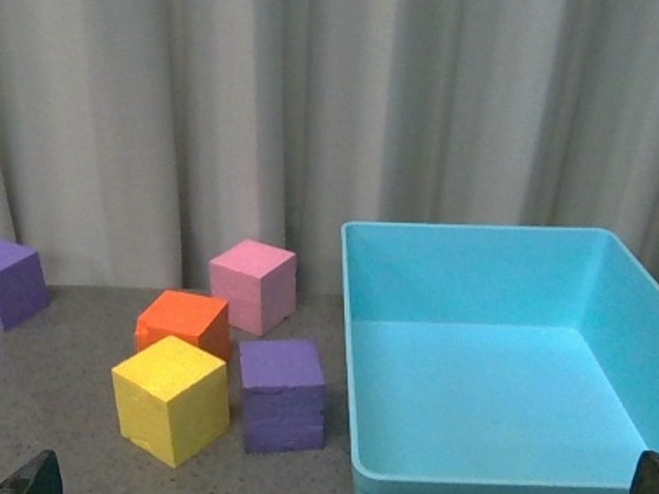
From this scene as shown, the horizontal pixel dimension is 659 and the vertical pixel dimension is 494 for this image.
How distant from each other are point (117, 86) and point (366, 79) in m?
0.228

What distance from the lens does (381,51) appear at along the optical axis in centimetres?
64.7

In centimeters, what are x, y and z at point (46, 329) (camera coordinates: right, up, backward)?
(-26.8, -7.8, -63.3)

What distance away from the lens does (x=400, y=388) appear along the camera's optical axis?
22.61 inches

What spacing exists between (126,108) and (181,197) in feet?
0.381

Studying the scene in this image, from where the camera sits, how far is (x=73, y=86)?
0.633 metres

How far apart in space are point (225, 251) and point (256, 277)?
11.1 centimetres

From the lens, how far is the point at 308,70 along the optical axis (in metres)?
0.679

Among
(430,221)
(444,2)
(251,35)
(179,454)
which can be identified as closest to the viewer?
(179,454)

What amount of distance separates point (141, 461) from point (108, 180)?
300mm

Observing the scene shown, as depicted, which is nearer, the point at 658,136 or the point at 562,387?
the point at 562,387

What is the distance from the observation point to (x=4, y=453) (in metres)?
0.478

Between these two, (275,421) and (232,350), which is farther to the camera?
(232,350)

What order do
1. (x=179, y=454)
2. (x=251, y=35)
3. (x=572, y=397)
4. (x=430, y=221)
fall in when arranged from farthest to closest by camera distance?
(x=430, y=221), (x=251, y=35), (x=572, y=397), (x=179, y=454)

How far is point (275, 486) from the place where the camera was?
0.463 m

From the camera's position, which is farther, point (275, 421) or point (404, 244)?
point (404, 244)

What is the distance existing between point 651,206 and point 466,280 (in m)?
0.200

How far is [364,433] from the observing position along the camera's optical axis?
518mm

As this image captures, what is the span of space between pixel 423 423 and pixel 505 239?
202 mm

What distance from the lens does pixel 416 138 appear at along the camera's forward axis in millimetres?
707

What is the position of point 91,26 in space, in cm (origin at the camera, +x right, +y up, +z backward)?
(-20.6, 19.0, -60.3)

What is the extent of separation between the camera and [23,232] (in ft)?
2.337

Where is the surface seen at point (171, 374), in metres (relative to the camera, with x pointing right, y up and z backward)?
(-0.111, -0.089, -0.472)
